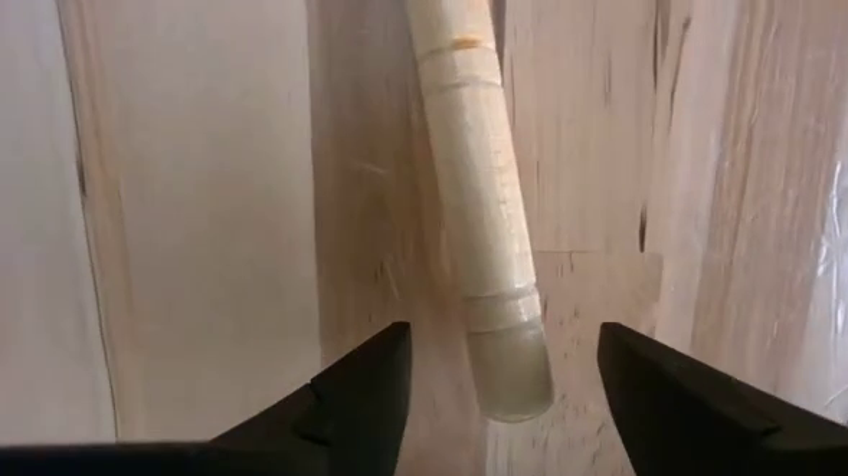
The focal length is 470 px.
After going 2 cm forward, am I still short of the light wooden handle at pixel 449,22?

No.

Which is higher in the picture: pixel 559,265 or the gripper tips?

Pixel 559,265.

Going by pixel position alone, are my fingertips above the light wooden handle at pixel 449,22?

No.

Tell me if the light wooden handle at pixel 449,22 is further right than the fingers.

No.

